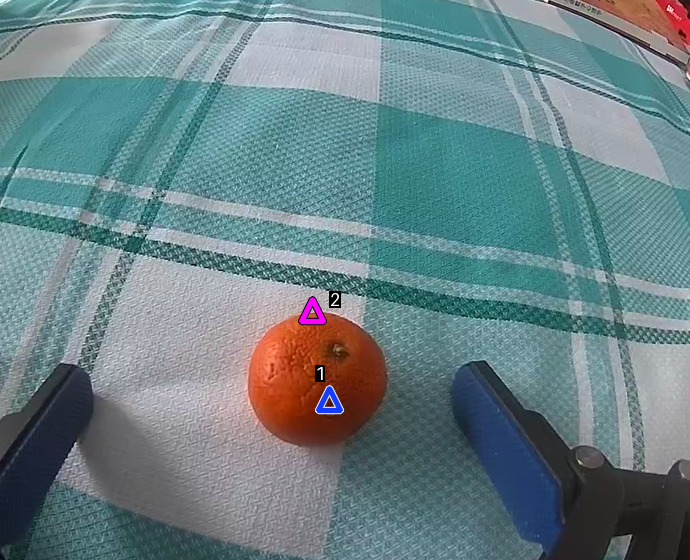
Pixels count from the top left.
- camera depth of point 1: 3 inches
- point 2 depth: 5 inches
